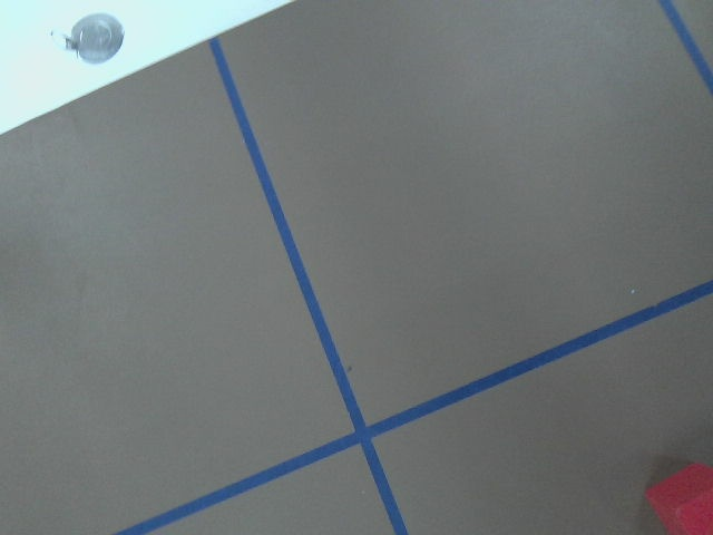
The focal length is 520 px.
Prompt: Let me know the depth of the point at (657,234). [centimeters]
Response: 43.7

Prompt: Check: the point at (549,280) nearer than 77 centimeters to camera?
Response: yes

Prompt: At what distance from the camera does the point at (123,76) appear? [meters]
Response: 0.531

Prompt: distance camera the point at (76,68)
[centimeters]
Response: 52.0

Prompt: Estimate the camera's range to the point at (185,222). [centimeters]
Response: 48.4

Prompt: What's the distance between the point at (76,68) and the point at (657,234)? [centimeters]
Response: 57.1

